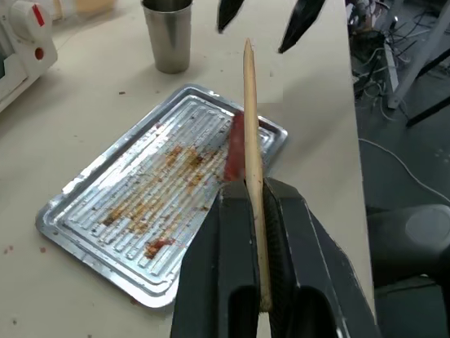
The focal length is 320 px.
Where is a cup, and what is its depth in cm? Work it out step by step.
Pixel: (169, 30)
Opposite edges: (149, 36), (191, 26)
Apparent size = √((191 − 149)² + (36 − 26)²) = 43 px
Actual size ≈ 5.0 cm
Distance from the camera = focal length × actual size / apparent size = 320 × 5.0 / 43 = 37.2 cm
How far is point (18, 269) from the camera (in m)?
0.237
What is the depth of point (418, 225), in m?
0.407
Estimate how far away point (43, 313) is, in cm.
21.7
